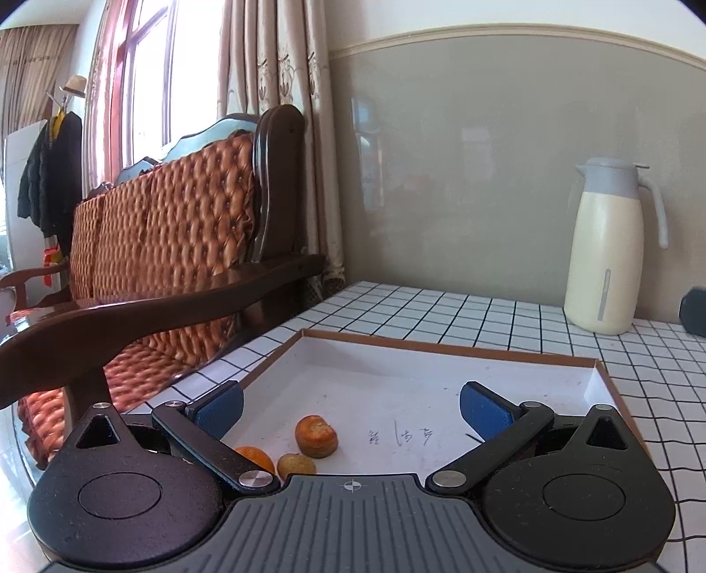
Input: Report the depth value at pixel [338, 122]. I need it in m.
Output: 0.675 m
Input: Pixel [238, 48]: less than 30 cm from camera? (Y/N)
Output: N
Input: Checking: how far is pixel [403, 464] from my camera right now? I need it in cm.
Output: 23.3 cm
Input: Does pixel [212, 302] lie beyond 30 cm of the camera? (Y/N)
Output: Y
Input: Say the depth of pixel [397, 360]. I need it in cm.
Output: 34.2 cm
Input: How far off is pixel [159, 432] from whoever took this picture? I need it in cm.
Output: 7.7 cm
